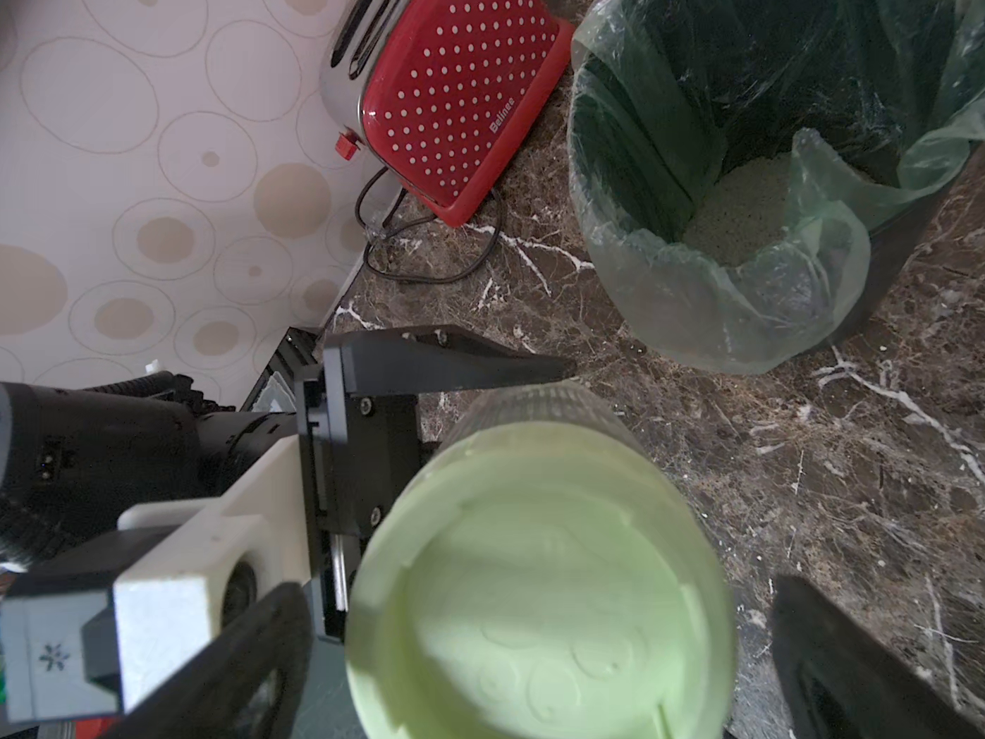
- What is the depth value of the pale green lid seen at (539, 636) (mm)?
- It's 96 mm away.
